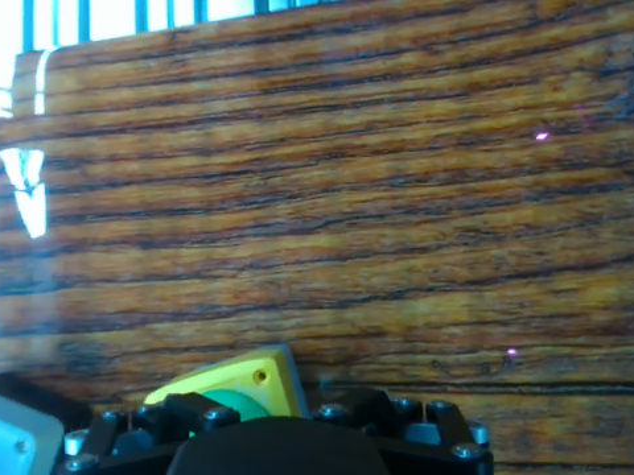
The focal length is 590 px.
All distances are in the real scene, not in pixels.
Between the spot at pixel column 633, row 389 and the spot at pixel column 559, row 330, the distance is 5.0 cm.
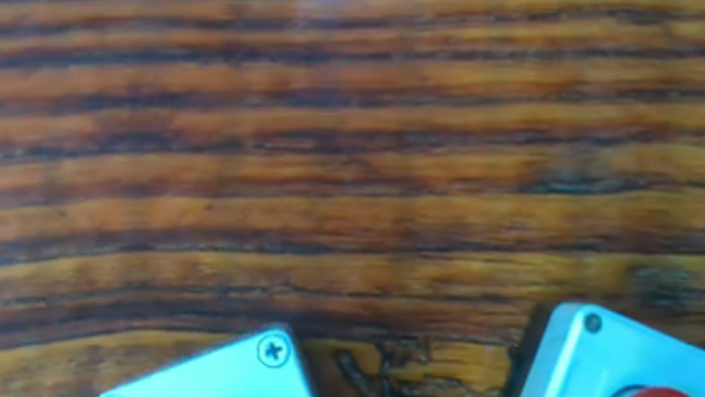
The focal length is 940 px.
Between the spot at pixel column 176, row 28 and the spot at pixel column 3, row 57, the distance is 7.9 cm.
